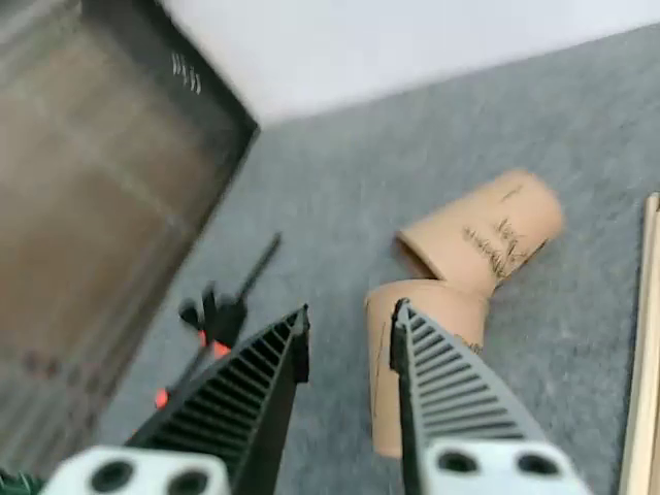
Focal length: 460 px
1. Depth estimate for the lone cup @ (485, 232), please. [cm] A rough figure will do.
around 27 cm
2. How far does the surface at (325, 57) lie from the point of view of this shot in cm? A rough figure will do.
around 52 cm
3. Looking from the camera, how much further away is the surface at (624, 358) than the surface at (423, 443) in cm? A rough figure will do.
around 17 cm
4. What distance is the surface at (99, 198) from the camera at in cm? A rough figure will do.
around 62 cm
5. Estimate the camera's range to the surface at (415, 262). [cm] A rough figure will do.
around 35 cm
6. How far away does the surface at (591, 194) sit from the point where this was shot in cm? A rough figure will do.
around 32 cm
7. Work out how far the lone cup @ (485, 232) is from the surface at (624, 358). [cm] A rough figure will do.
around 10 cm
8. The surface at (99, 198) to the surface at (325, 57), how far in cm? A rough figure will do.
around 35 cm
